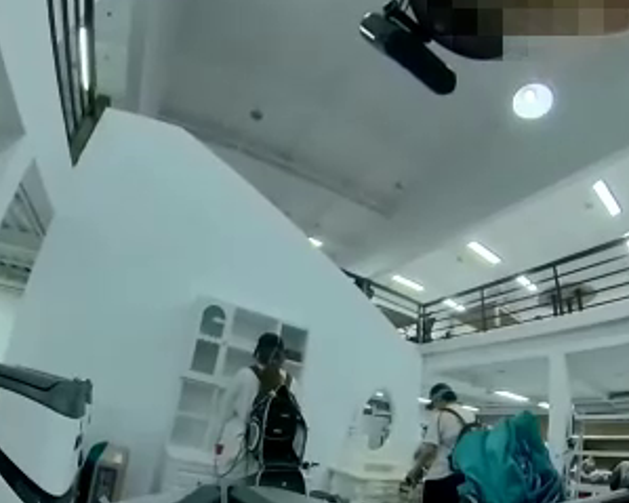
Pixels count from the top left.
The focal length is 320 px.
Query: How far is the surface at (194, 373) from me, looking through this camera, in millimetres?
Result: 1949 mm
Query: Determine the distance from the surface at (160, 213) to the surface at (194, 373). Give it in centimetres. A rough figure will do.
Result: 140 cm
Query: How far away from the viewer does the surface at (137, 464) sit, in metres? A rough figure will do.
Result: 1.62 m
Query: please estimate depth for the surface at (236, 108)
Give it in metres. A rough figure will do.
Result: 5.67 m
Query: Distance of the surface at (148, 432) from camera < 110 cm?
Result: no
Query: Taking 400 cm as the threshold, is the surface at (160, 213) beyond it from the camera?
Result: no
